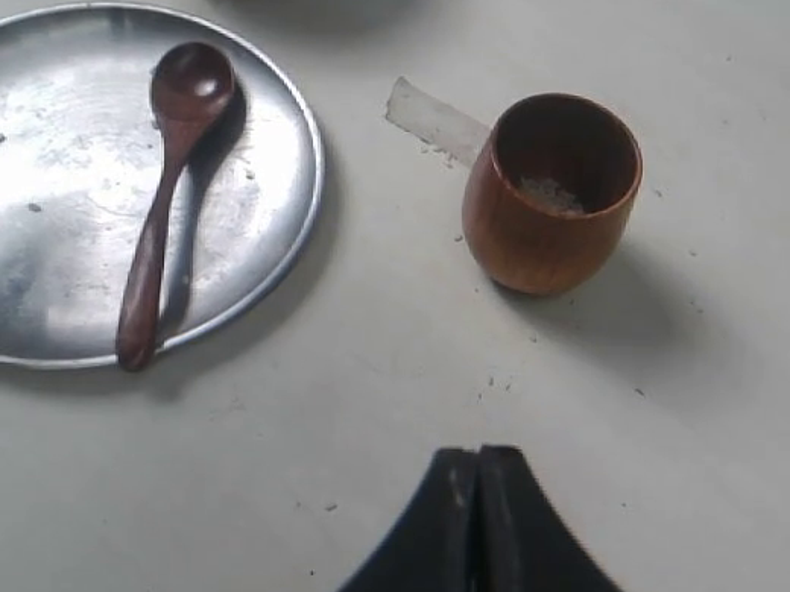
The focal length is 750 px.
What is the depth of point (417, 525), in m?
0.090
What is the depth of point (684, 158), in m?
0.425
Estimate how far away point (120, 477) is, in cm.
30.1
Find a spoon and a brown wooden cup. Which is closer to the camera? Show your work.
Spoon: pixel (193, 82), depth ≈ 37.9 cm
Brown wooden cup: pixel (538, 248), depth ≈ 31.3 cm
Comparison: 31.3 < 37.9
Answer: brown wooden cup
